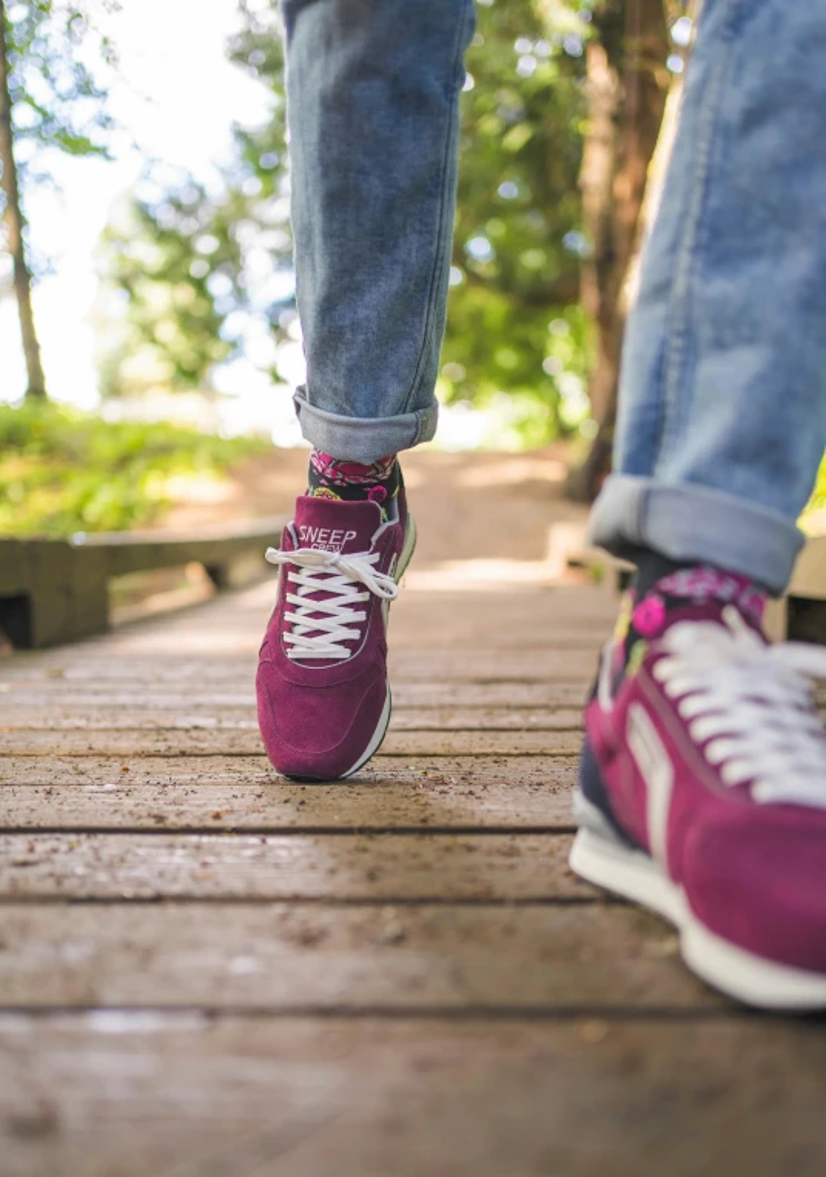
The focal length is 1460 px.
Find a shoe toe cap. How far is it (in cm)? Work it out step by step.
Location: (318, 723)
Opposite edges: (259, 726), (386, 717)
Size in the image = sqrt((386 - 259)^2 + (726 - 717)^2) = 127 px
Real size ≈ 10.0 cm
Depth = focal length * real size / size in the image = 1460 * 10.0 / 127 = 115.0 cm
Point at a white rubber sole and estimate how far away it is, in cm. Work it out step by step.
Location: (389, 700)
Opposite edges: (361, 767), (410, 515)
Size in the image = sqrt((410 - 361)^2 + (767 - 515)^2) = 257 px
Real size ≈ 20.9 cm
Depth = focal length * real size / size in the image = 1460 * 20.9 / 257 = 118.7 cm
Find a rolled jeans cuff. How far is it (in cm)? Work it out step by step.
Location: (695, 529)
Opposite edges: (594, 506), (797, 553)
Size in the image = sqrt((797 - 594)^2 + (553 - 506)^2) = 208 px
Real size ≈ 13.3 cm
Depth = focal length * real size / size in the image = 1460 * 13.3 / 208 = 93.4 cm
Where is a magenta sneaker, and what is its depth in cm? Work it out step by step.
Location: (332, 635)
Opposite edges: (307, 780), (353, 502)
Size in the image = sqrt((353 - 307)^2 + (780 - 502)^2) = 282 px
Real size ≈ 22.5 cm
Depth = focal length * real size / size in the image = 1460 * 22.5 / 282 = 116.5 cm
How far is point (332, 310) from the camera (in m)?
1.16
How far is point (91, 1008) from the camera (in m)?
0.81
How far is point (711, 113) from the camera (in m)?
0.94
